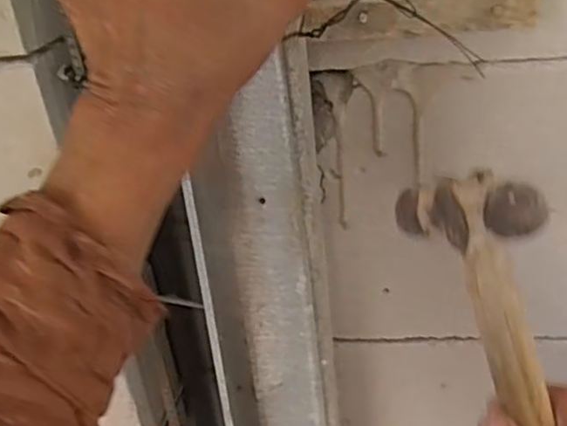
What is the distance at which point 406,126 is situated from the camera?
1.300 feet

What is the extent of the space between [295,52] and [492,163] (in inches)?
5.79

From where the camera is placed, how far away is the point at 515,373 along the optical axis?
0.944 feet

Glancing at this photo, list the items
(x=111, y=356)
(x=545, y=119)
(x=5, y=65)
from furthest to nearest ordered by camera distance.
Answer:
(x=5, y=65) > (x=545, y=119) > (x=111, y=356)

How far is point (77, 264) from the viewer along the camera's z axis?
24.6cm

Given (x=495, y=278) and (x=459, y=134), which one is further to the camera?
(x=459, y=134)

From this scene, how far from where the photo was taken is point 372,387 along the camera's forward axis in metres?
0.498

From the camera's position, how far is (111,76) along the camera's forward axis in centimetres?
25.9

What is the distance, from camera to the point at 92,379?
0.262 metres

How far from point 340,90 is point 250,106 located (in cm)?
5.6

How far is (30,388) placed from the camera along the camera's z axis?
241mm

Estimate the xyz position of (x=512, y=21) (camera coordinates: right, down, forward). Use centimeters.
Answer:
(12.2, -10.2, 34.4)

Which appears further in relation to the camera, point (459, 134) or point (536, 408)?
point (459, 134)

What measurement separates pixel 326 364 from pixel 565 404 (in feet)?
0.552

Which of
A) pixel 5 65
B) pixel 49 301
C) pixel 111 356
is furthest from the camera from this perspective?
pixel 5 65

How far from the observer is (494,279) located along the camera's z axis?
0.278 meters

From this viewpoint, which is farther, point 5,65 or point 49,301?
point 5,65

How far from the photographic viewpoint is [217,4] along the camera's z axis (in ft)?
0.804

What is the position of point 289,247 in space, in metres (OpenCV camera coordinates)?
(0.004, 0.023, 0.434)

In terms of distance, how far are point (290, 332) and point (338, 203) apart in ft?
0.333

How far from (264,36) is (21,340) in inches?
5.74

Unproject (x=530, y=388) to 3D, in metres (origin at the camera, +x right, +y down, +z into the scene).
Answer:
(0.111, 0.079, 0.287)
